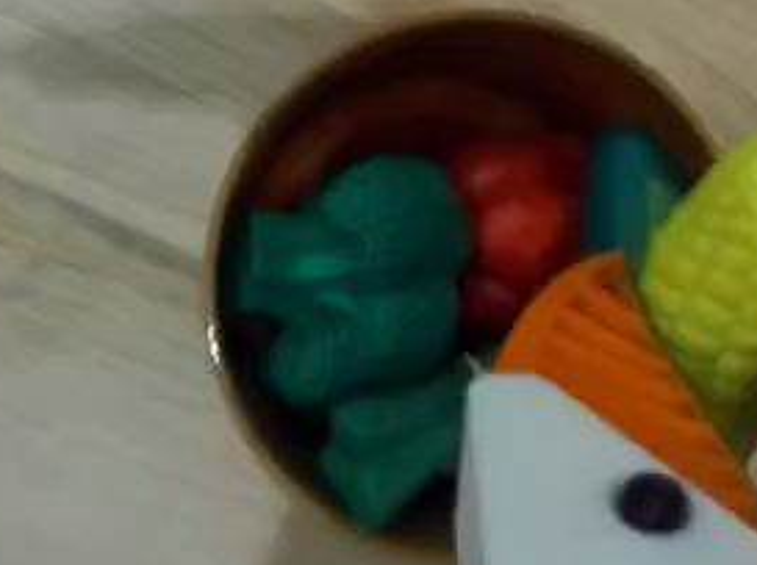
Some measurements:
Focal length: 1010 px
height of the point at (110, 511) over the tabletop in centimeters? The point at (110, 511) is 0.0 centimetres above the tabletop.
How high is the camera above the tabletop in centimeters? The camera is 34.2 centimetres above the tabletop.
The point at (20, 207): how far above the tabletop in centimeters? The point at (20, 207) is 0.0 centimetres above the tabletop.
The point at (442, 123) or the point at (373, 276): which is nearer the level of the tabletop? The one that's lower is the point at (442, 123).
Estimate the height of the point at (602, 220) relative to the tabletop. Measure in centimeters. Measured up from the tabletop, the point at (602, 220) is at 8.7 centimetres.
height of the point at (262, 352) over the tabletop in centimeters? Measured up from the tabletop, the point at (262, 352) is at 7.9 centimetres.
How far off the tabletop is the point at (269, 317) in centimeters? Measured up from the tabletop, the point at (269, 317) is at 8.4 centimetres.
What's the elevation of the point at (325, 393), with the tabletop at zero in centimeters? Measured up from the tabletop, the point at (325, 393) is at 9.0 centimetres.
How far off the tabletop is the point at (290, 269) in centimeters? The point at (290, 269) is 9.4 centimetres above the tabletop.
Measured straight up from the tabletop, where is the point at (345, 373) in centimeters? The point at (345, 373) is 9.2 centimetres above the tabletop.
